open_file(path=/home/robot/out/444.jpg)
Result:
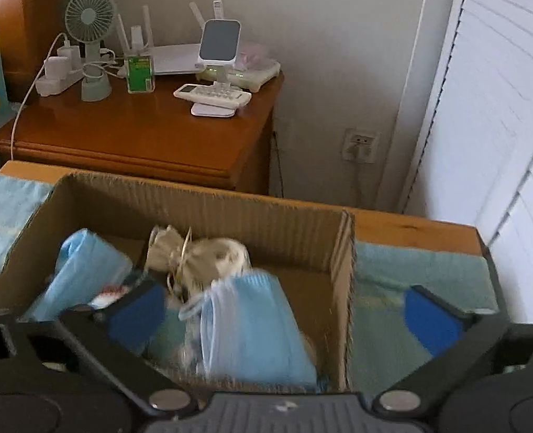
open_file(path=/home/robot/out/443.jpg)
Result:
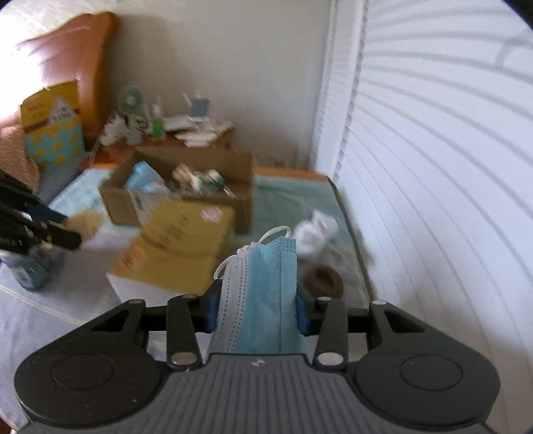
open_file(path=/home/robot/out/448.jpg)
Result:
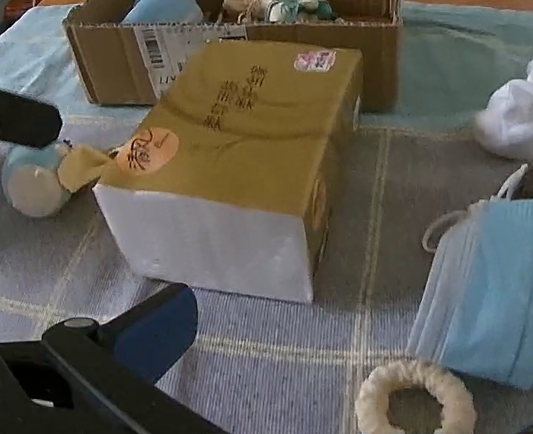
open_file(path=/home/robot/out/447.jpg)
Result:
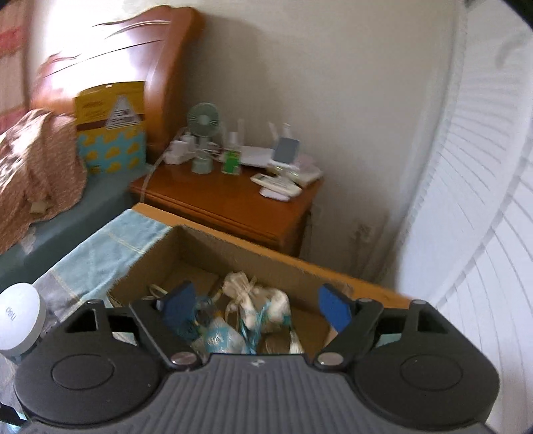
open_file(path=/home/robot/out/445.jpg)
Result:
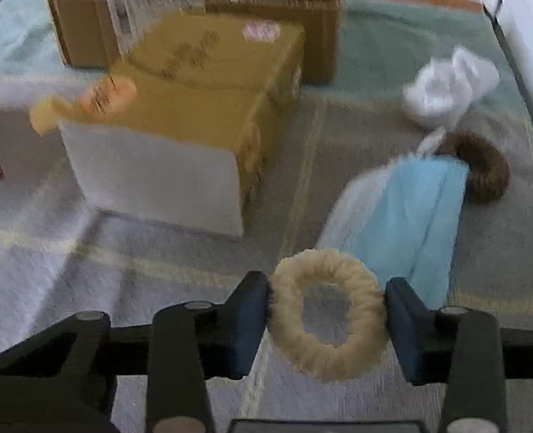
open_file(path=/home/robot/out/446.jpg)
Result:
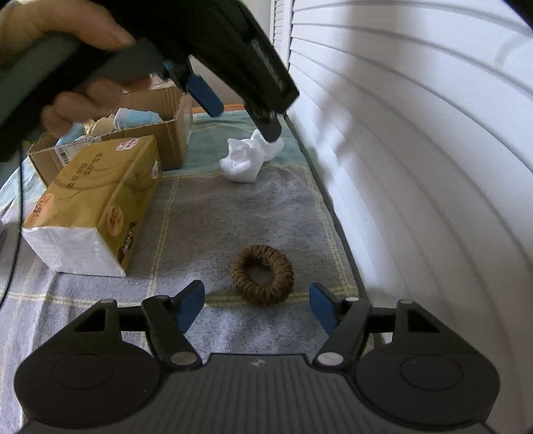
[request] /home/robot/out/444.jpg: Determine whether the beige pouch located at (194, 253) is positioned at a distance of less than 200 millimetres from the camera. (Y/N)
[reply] N
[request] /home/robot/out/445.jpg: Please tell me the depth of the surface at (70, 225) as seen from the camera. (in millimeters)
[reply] 262
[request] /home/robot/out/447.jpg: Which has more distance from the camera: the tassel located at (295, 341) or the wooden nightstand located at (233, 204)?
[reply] wooden nightstand
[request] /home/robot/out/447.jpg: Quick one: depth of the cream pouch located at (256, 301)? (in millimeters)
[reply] 271
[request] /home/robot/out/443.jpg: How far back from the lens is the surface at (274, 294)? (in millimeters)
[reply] 122
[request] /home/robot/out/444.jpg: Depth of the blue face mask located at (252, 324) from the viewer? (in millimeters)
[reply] 200
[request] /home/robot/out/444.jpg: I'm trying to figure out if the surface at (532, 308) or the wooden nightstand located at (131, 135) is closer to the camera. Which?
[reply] surface at (532, 308)
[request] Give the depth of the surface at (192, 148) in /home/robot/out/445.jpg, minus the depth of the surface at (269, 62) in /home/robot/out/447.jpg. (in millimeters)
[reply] -477
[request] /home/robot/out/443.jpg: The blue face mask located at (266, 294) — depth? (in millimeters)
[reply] 122
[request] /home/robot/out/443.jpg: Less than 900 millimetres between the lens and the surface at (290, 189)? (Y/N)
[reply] Y
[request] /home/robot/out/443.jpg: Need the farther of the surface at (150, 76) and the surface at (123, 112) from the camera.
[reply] surface at (150, 76)
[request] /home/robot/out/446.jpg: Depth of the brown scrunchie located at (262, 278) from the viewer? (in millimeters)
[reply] 178
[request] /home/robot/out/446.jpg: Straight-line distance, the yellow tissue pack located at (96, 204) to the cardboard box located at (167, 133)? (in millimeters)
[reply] 127
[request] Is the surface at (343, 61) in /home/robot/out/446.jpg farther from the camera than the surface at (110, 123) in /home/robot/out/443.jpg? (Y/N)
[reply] N
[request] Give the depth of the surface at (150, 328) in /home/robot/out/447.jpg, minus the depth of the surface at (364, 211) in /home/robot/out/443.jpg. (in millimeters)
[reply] -272
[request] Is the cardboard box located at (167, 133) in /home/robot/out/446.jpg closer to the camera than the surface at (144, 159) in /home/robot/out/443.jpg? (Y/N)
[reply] Y
